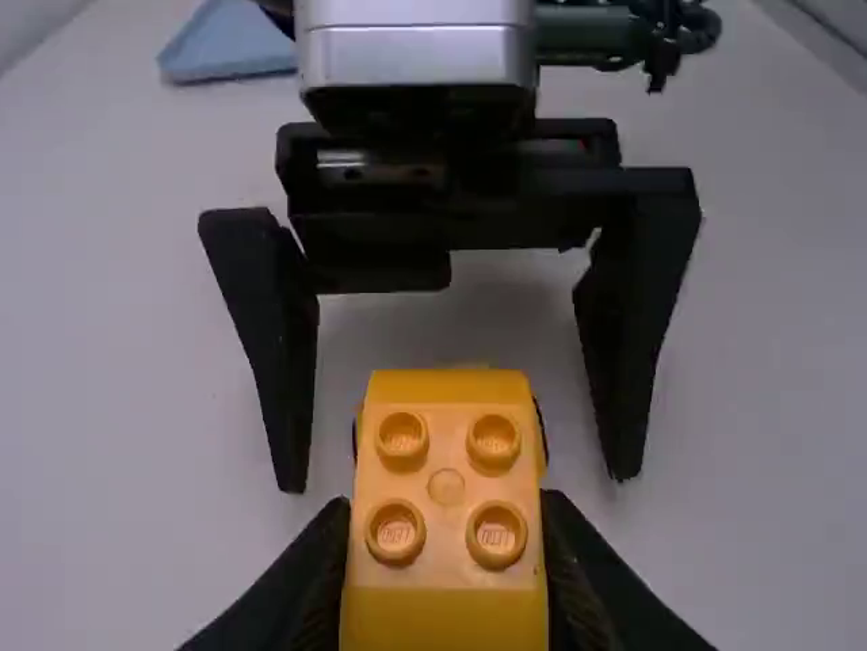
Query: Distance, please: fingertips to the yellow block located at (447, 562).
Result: I estimate 0.5 inches.
